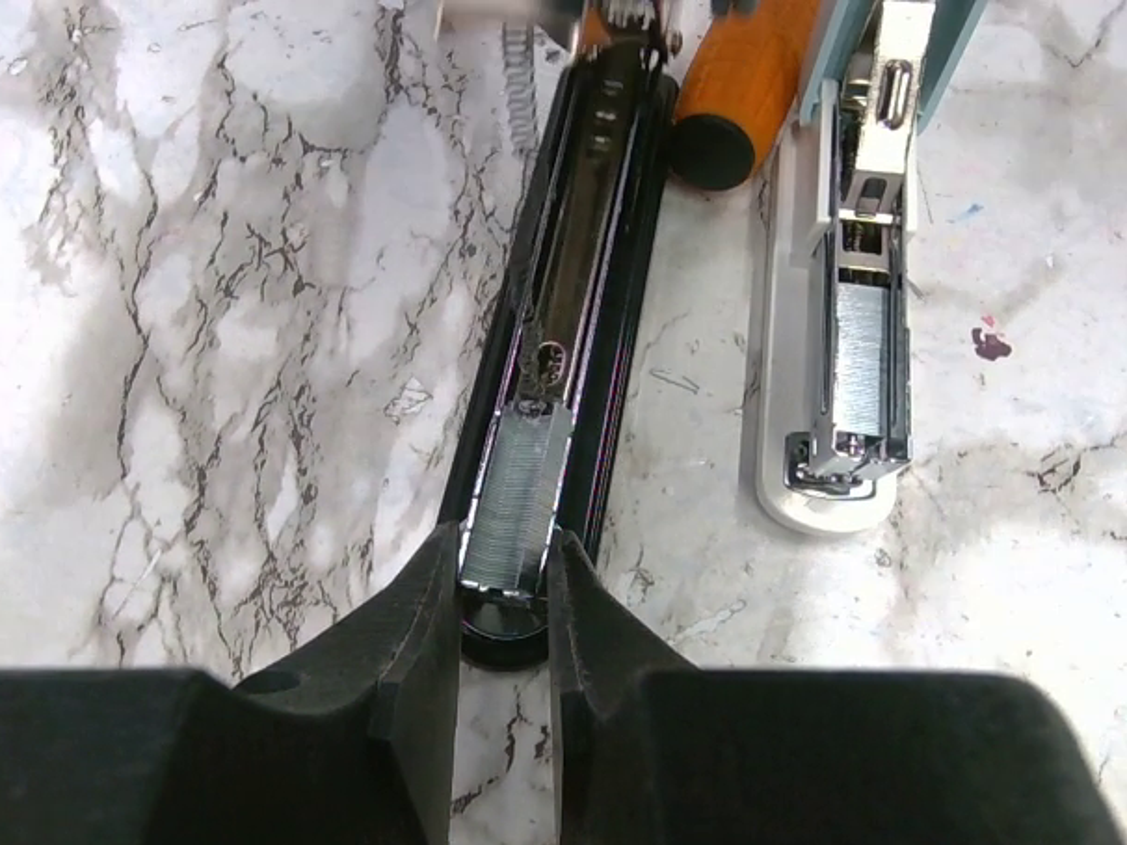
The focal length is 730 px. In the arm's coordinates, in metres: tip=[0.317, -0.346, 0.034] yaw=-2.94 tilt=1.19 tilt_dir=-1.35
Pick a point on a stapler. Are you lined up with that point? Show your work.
Stapler: at (865, 84)
Going straight down, the gripper lands at: (513, 562)
Gap right in the image ≈ 0.077 m
Gap up in the image ≈ 0.093 m
Image right, in the arm's axes = (cos(yaw), sin(yaw)) = (cos(-2.94), sin(-2.94)) = (-0.980, -0.200)
Image up, in the arm's axes = (-sin(yaw), cos(yaw)) = (0.200, -0.980)
Move = gap right × image right + gap up × image up = 0.077 × (-0.980, -0.200) + 0.093 × (0.200, -0.980) = (-0.057, -0.107) m
New position = tip + move = (0.317, -0.346) + (-0.057, -0.107) = (0.260, -0.453) m
Length of the move = √((-0.057)² + (-0.107)²) = 0.121 m
Lined up (within 0.02 m)? 0.121 ≥ 0.02, so no
